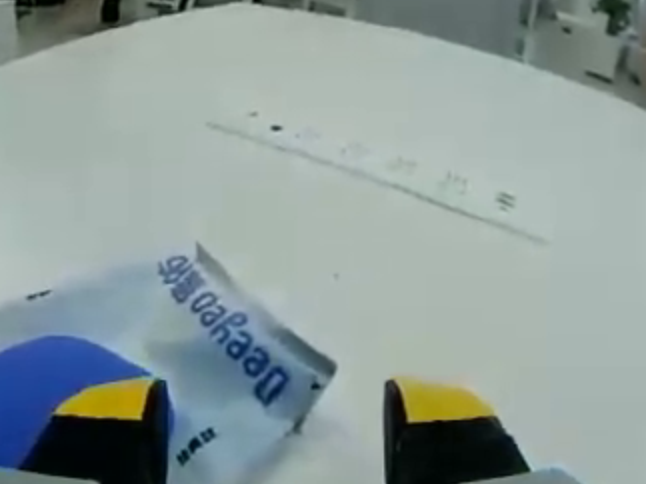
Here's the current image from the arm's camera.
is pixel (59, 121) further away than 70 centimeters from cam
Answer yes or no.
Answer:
no
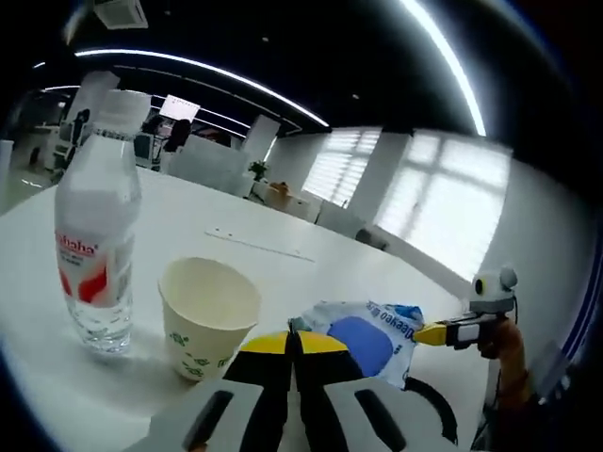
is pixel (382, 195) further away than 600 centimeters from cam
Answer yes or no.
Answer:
no
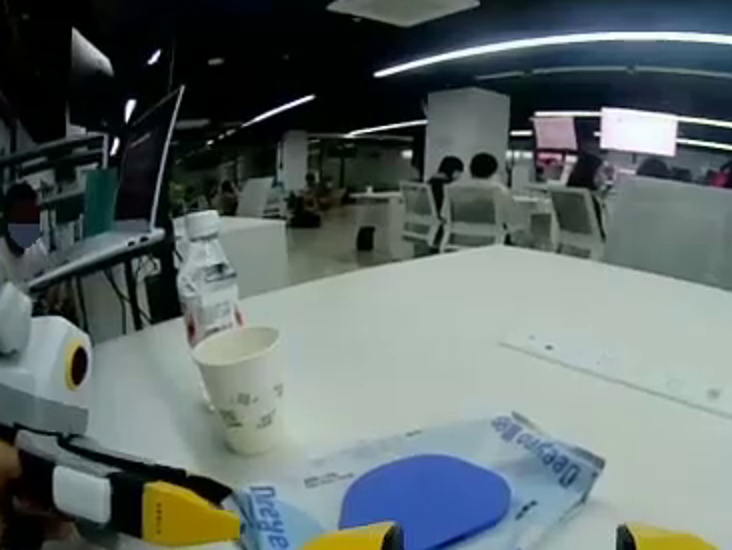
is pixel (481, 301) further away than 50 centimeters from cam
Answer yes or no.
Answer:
yes
